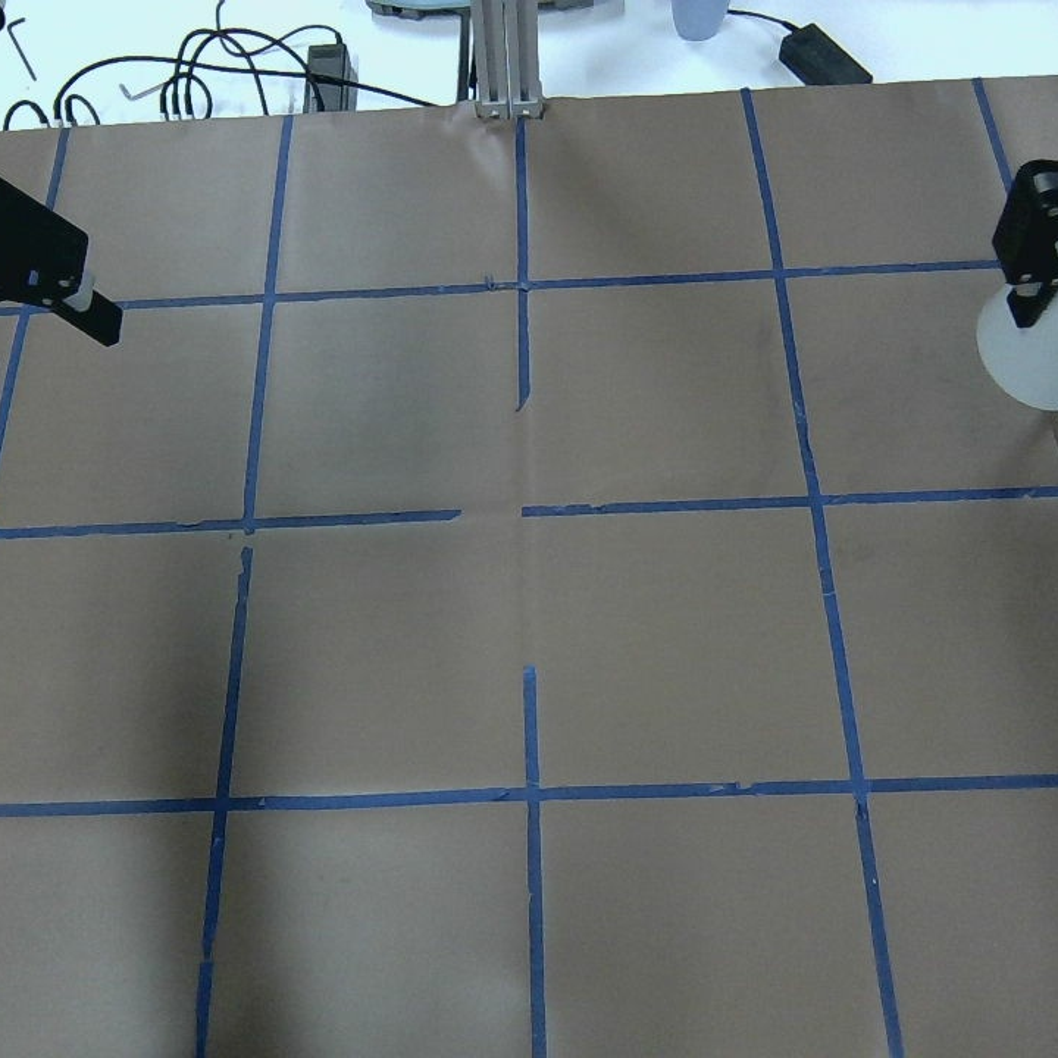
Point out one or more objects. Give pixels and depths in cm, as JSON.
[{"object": "aluminium frame post", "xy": [506, 33], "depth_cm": 96.8}, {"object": "black power adapter", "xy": [332, 60], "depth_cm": 121.9}]
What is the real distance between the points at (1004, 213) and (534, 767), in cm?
50.5
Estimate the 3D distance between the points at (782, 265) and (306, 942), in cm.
72.4
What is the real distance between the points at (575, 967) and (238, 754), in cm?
30.2
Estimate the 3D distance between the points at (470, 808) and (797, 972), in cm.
25.9
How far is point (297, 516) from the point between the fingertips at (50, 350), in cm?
37.1
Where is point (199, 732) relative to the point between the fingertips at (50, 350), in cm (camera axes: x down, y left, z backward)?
25.7, 0.5, -27.9
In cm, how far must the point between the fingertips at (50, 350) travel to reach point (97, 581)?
38.2
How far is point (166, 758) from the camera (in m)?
0.810
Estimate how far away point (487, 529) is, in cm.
87.9
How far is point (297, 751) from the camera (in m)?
0.807
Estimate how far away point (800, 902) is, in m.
0.743
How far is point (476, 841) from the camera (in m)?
0.772
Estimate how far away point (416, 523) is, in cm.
88.6
